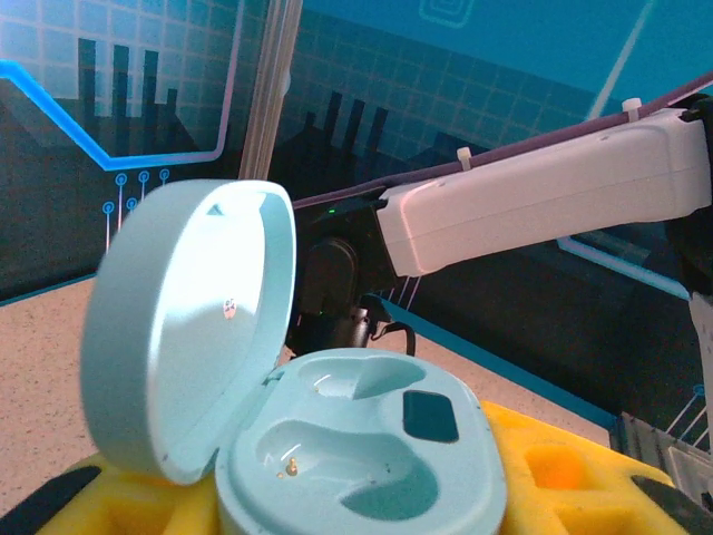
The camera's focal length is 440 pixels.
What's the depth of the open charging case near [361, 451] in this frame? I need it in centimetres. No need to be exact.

About 7 cm

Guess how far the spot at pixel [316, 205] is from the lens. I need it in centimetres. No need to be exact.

About 33 cm

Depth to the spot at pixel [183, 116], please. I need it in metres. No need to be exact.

About 0.64 m

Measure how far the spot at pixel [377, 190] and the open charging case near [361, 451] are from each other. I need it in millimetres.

About 266 mm

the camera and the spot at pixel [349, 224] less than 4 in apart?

No

